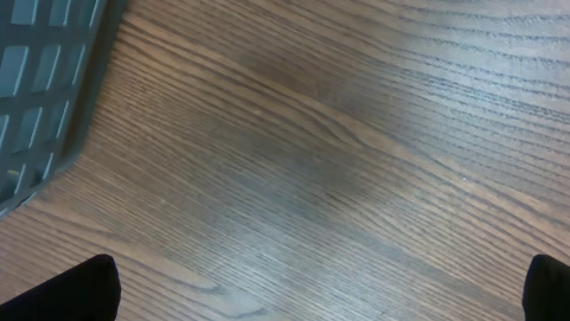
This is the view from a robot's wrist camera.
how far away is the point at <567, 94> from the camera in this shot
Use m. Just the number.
0.223
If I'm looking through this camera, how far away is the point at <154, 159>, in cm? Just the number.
29.2
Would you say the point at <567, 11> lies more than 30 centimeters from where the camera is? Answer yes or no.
no
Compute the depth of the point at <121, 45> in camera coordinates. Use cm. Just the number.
27.5
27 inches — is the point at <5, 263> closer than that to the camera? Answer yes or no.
yes
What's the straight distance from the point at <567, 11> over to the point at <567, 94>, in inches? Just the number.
2.0
